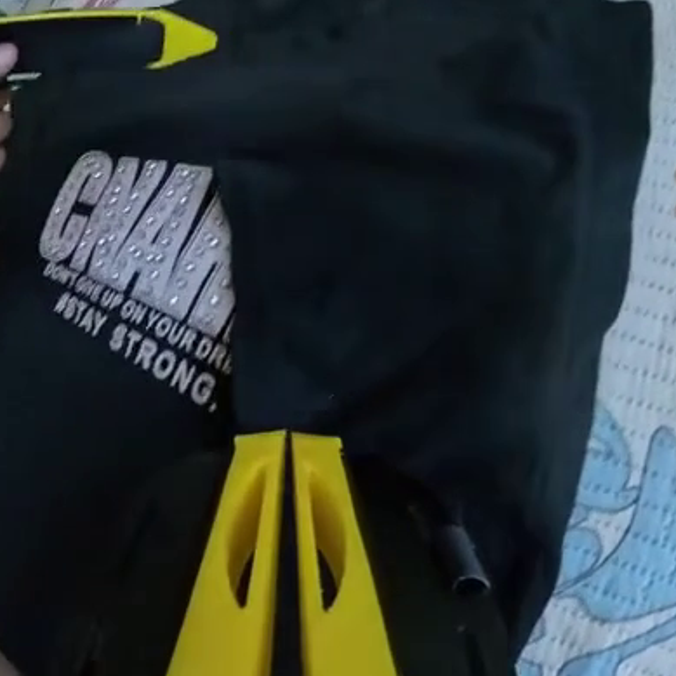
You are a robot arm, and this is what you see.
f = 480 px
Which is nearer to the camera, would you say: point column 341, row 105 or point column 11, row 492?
Point column 341, row 105
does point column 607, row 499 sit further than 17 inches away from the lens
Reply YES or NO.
NO
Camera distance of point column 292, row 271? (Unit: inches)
10.6 inches
